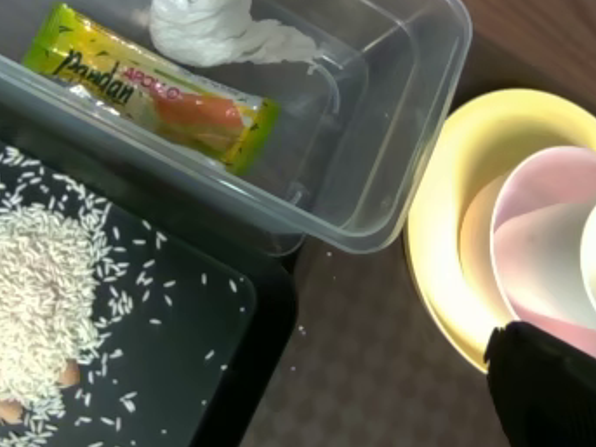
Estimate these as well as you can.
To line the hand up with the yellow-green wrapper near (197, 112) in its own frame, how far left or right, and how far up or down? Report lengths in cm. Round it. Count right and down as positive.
(-2, 4)
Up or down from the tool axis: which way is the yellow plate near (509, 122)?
down
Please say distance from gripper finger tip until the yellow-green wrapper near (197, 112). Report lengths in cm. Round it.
22
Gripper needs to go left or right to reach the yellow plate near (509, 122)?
right
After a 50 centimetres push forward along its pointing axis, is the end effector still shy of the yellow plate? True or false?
false
